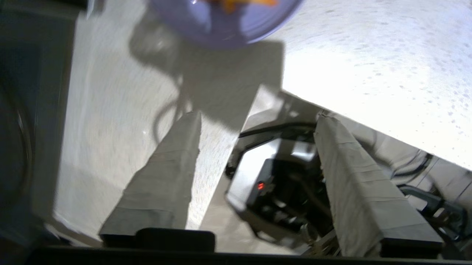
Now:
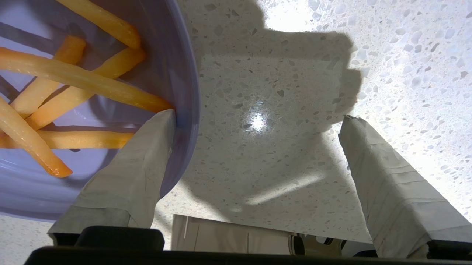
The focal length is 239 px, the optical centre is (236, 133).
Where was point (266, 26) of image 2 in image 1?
out of view
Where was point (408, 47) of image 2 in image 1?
out of view
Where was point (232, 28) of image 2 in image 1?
out of view
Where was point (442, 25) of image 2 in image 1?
out of view
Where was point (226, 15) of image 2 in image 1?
out of view
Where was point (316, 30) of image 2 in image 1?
out of view
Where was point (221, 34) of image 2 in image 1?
out of view
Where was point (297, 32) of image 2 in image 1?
out of view
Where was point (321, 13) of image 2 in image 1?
out of view
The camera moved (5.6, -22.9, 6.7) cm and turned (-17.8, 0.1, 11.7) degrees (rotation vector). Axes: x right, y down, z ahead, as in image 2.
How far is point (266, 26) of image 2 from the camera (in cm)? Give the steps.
In image 1: out of view, so can't triangulate
Estimated depth ≈ 10.9 cm
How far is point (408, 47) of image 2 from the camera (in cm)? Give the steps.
In image 1: out of view, so can't triangulate
Estimated depth ≈ 11.2 cm
